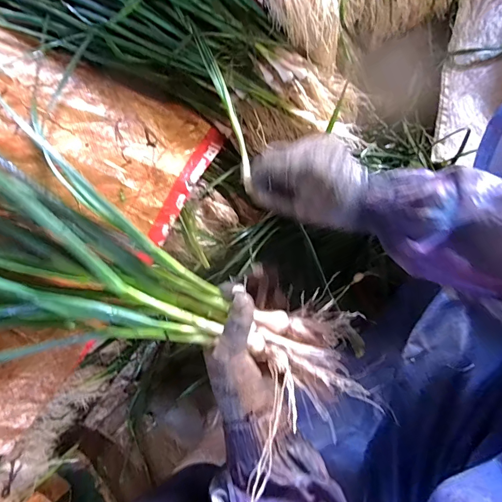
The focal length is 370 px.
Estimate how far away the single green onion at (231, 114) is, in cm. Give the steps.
Opposite edges: (193, 24), (252, 191)
True size ≈ 20.6 cm
Size in pixels = √((252 - 193)² + (191 - 24)²) = 177 px
Distance from the camera = focal length · true size / size in pixels = 370 · 20.6 / 177 = 43.1 cm
